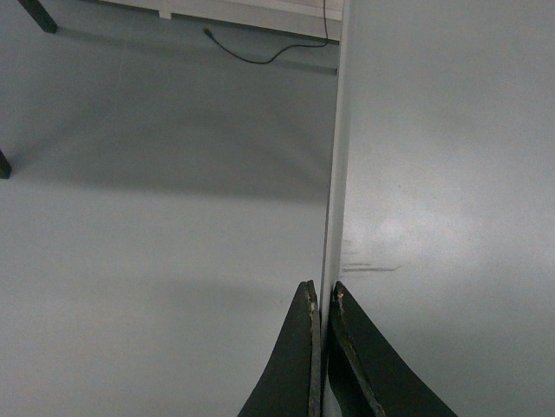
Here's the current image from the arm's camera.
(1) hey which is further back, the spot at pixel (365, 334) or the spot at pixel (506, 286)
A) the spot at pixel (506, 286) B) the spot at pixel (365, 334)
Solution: A)
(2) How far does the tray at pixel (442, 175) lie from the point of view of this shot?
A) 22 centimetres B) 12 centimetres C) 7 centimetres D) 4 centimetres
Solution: B)
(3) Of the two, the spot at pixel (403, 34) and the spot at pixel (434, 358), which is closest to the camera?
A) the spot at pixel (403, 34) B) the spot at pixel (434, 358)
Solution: B)
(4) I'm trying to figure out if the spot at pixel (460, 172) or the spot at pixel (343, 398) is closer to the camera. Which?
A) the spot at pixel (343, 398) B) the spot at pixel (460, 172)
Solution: A)
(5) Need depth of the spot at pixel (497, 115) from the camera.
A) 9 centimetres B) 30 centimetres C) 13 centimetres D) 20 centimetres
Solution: C)
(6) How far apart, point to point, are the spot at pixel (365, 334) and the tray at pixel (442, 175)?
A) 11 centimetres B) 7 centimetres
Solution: B)
